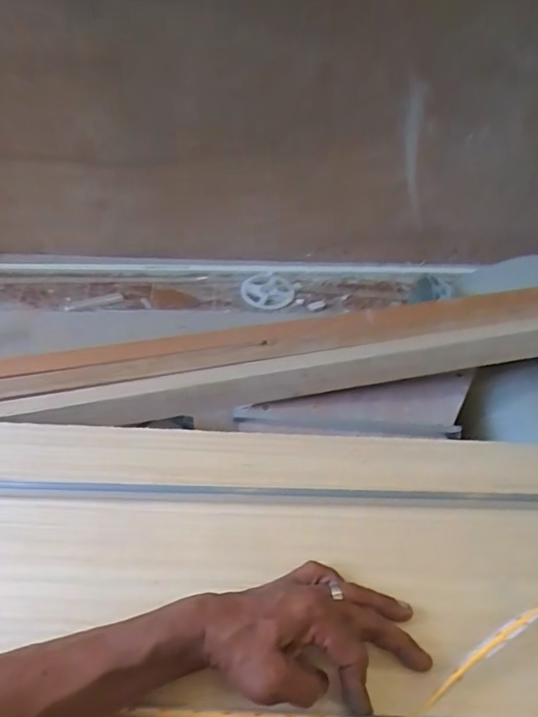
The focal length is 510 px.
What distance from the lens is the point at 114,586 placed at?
0.44m

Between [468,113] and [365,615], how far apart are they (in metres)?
1.05

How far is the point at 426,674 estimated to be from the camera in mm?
395

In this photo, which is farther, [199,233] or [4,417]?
[199,233]

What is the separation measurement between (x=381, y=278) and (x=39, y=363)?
0.85 meters

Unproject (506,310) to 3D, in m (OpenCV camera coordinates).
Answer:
(0.317, -0.064, 0.677)

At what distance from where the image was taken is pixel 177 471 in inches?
20.83

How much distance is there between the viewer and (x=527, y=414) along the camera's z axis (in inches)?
26.21

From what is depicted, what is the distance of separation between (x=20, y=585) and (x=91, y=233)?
1.01 meters

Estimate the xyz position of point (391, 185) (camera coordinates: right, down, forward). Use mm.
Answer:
(300, -423, 1240)

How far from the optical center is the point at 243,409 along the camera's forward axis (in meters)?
0.62

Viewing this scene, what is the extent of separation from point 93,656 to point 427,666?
24.7 centimetres

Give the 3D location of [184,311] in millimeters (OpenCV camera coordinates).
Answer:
(-187, -104, 1128)

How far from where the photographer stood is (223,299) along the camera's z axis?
1163mm

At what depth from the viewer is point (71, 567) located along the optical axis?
44.8cm

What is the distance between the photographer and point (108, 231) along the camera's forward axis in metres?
1.27

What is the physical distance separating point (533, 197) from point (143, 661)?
1261mm

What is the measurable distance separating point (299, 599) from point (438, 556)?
0.547 feet

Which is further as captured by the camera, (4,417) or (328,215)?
(328,215)

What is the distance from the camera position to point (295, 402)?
0.63 meters

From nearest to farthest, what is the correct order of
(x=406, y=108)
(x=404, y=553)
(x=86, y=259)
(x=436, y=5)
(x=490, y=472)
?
(x=404, y=553)
(x=490, y=472)
(x=436, y=5)
(x=406, y=108)
(x=86, y=259)

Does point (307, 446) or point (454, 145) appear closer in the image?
point (307, 446)

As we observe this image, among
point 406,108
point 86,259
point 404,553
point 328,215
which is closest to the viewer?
point 404,553
